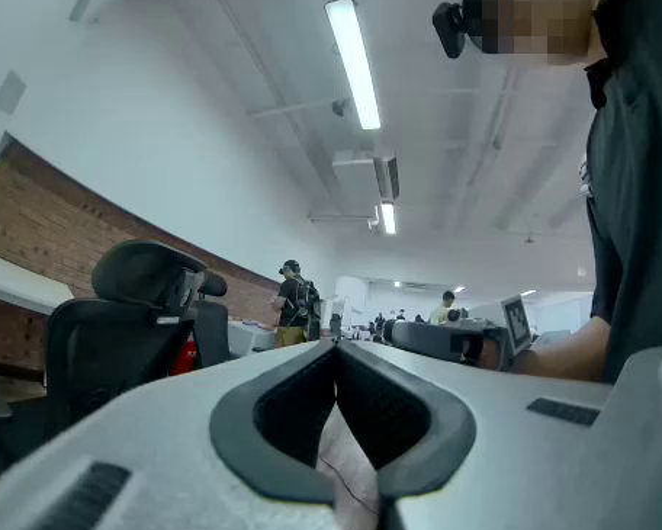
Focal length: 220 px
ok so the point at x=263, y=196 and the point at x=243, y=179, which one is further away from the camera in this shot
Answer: point at x=263, y=196
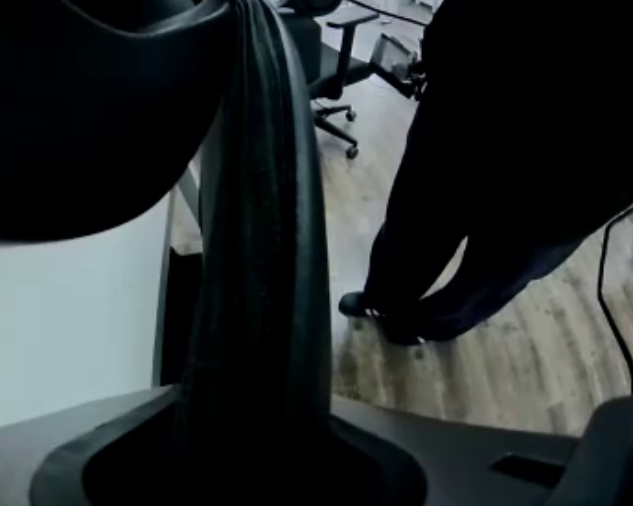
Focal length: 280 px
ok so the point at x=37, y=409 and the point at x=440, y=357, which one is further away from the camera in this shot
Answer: point at x=440, y=357
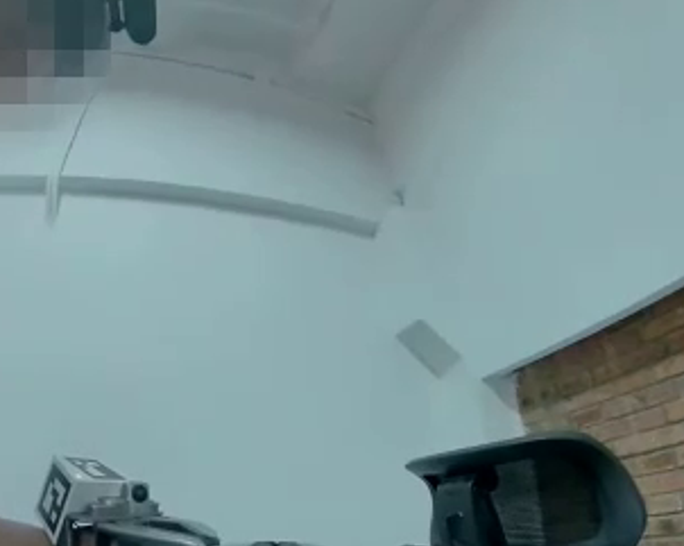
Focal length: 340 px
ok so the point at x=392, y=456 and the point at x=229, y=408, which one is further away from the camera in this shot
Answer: point at x=392, y=456
